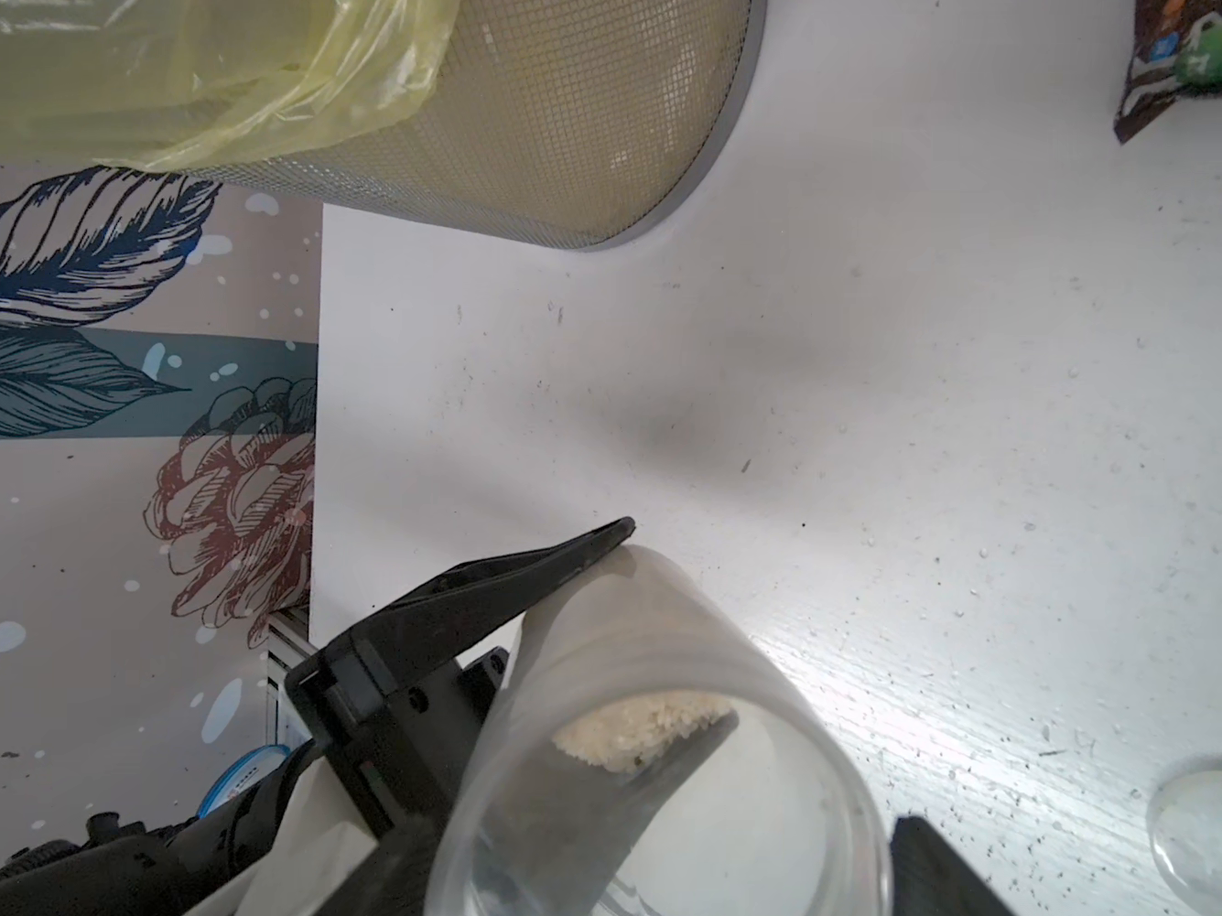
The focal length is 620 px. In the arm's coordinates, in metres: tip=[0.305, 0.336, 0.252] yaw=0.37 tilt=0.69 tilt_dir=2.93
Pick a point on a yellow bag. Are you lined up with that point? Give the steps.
Yellow bag: at (121, 60)
Going straight down, the gripper lands at: (954, 569)
Offset right in the image ≈ -0.131 m
Offset up in the image ≈ 0.135 m
Image right, in the arm's axes = (cos(yaw), sin(yaw)) = (cos(0.37), sin(0.37)) = (0.932, 0.362)
Image up, in the arm's axes = (-sin(yaw), cos(yaw)) = (-0.362, 0.932)
Move = offset right · image right + offset up · image up = -0.131 · (0.932, 0.362) + 0.135 · (-0.362, 0.932) = (-0.171, 0.078) m
Goal = tip + move = (0.305, 0.336) + (-0.171, 0.078) = (0.134, 0.414) m
Distance to move = √((-0.171)² + 0.078²) = 0.188 m
Lined up (within 0.02 m)? 0.188 ≥ 0.02, so no
